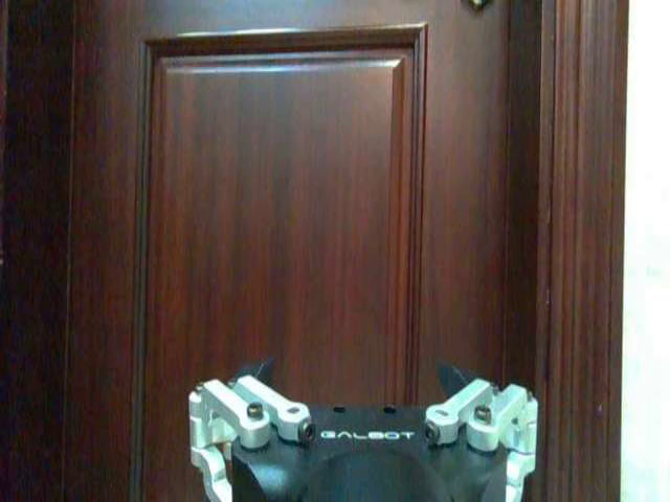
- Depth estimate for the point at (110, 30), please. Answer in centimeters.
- 53.2 centimeters
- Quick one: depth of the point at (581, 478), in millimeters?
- 346 millimeters
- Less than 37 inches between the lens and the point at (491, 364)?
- yes
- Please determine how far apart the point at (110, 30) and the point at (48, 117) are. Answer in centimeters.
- 13.8 centimeters
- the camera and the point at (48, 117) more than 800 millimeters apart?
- no
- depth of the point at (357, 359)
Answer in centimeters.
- 48.7 centimeters
